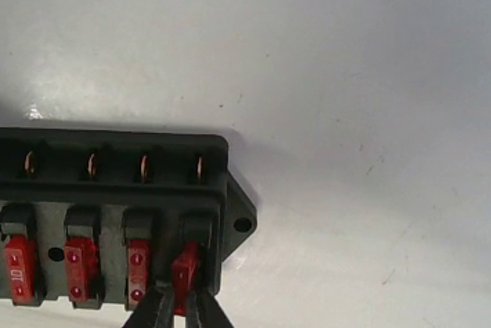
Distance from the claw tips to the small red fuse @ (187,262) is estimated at 0.6in.
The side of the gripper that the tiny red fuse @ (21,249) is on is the left.
